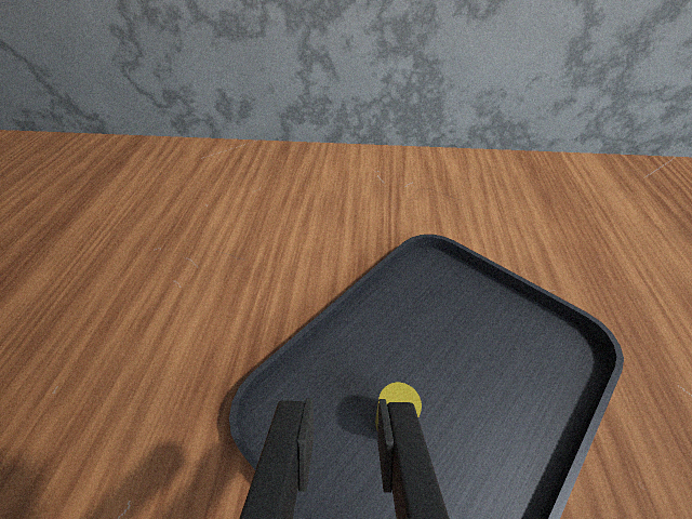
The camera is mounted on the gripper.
The camera's distance to the tray at 471,375 comes out to 0.172 meters.
Relative to the camera, the spot at 369,471 sits at a depth of 0.144 meters.
Along the camera's viewing axis, the spot at 251,252 is 0.234 meters out.
From the lens, the spot at 147,340 is about 0.190 meters away.
The distance between the lens and the spot at 140,480 is 0.145 meters.
